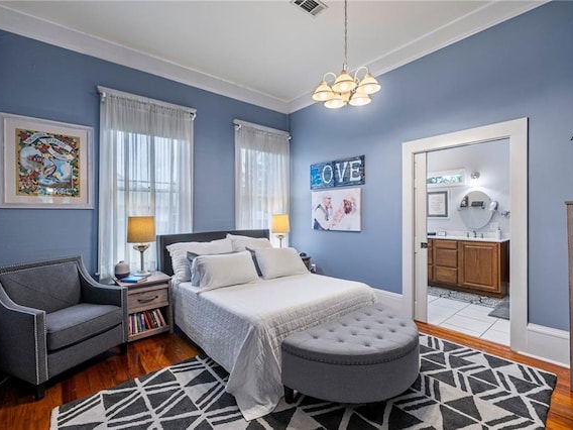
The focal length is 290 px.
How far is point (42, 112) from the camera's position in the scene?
9.11ft

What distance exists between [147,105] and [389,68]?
2.97 m

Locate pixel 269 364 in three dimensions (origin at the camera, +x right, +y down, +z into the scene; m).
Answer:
(-0.11, 1.01, 1.94)

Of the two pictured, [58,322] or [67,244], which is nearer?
[58,322]

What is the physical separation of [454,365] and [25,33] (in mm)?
4890

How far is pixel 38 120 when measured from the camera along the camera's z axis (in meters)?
2.73

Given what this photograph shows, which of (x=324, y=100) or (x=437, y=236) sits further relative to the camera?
(x=437, y=236)

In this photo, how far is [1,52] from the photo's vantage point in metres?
2.57

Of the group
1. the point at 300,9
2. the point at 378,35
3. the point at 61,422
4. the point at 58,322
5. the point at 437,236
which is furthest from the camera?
the point at 437,236

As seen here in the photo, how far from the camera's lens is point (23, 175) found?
2663mm

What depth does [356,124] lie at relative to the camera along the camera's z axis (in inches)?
156

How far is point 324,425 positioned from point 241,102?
406 centimetres

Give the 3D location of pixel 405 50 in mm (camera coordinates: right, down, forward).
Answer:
(1372, -1905, 3396)

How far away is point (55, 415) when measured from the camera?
1781 millimetres

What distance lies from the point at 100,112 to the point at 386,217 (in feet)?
11.6

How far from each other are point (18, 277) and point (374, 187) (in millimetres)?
3771

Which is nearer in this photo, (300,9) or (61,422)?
(61,422)

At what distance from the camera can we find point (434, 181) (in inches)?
225

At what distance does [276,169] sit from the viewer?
475 centimetres

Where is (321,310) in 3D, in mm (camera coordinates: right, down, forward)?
(275, 761, 2313)

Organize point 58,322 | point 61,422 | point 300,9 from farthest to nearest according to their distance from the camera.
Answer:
point 300,9, point 58,322, point 61,422

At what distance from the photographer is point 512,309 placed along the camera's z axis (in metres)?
2.72

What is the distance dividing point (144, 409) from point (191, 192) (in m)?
2.45
